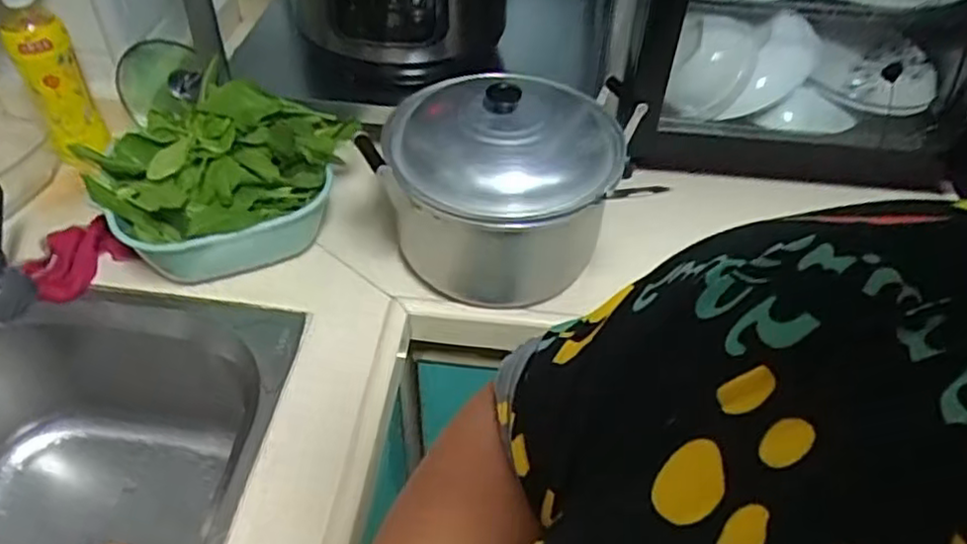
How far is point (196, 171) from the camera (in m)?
0.684
